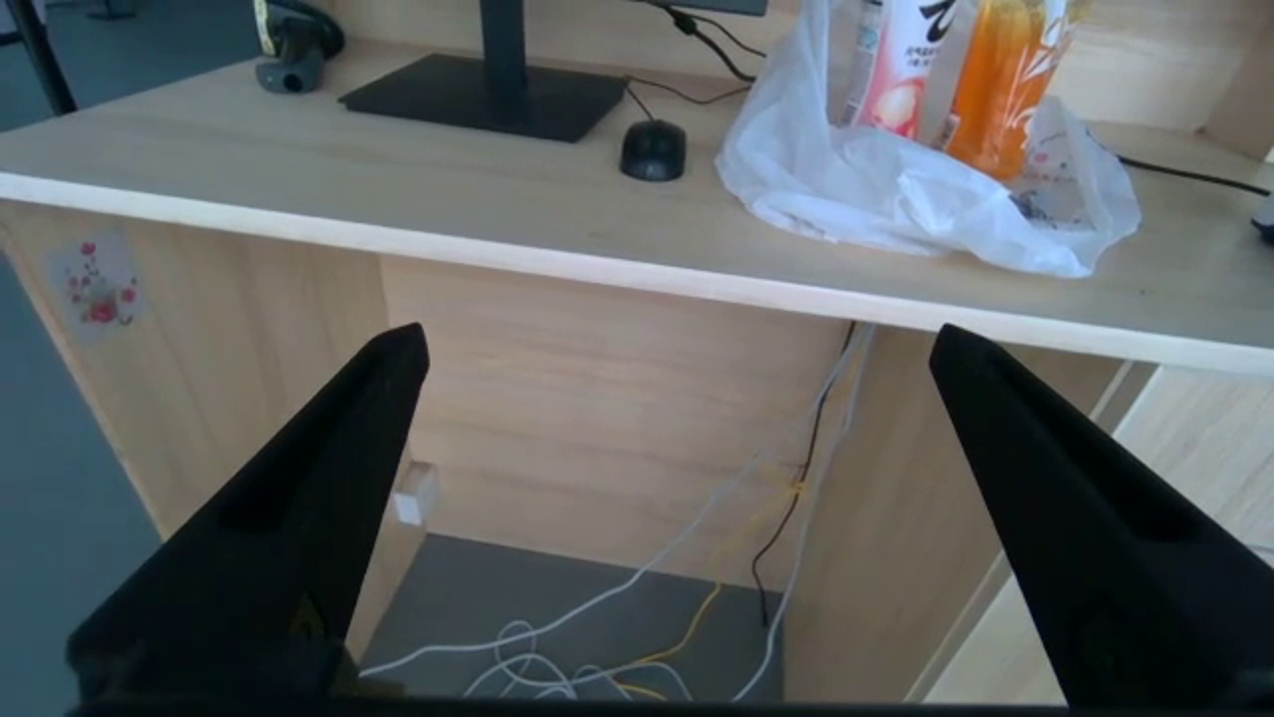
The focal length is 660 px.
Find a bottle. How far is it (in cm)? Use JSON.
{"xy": [1024, 30], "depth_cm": 46.8}
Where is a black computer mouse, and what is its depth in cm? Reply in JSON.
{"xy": [651, 162], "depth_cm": 51.1}
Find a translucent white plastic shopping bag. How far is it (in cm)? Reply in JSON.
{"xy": [847, 186], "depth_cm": 42.7}
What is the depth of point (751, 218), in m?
0.470
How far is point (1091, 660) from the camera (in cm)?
8.7
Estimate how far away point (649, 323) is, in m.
1.005
